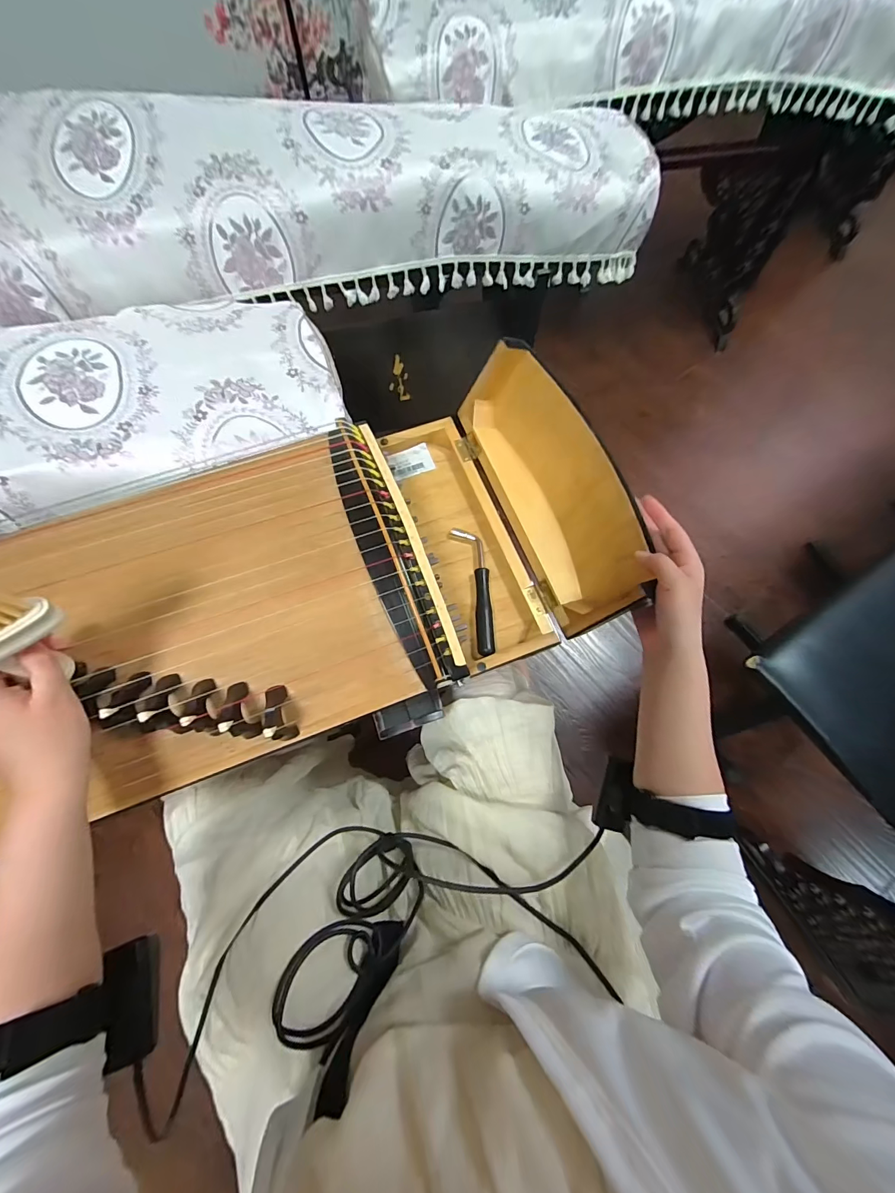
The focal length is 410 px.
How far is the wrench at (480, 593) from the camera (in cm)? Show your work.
Edges: (461, 529), (492, 655)
True span across the line of sight: about 15.3 cm
Span in pixels = sqrt((492 - 461)^2 + (655 - 529)^2) = 130 px
Depth = focal length * true span / span in pixels = 410 * 15.3 / 130 = 48.3 cm
